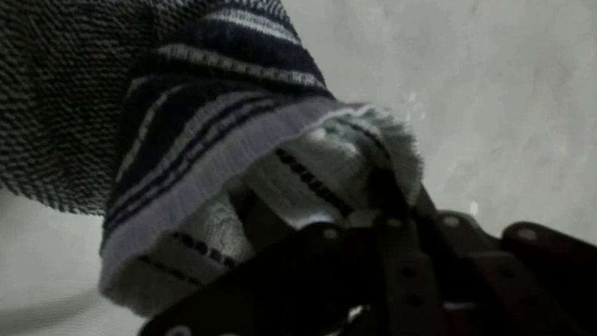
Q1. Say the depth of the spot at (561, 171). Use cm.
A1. The depth of the spot at (561, 171) is 40.3 centimetres.

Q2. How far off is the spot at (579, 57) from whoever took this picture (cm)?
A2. The distance from the camera to the spot at (579, 57) is 38.7 centimetres.

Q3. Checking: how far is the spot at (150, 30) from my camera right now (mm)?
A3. The range from the camera to the spot at (150, 30) is 165 millimetres.

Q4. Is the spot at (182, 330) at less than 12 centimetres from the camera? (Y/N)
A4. Y.

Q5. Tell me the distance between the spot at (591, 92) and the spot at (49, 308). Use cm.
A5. A string stretched from the spot at (591, 92) to the spot at (49, 308) would measure 44.4 centimetres.

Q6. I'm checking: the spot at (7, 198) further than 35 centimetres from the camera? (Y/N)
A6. N.

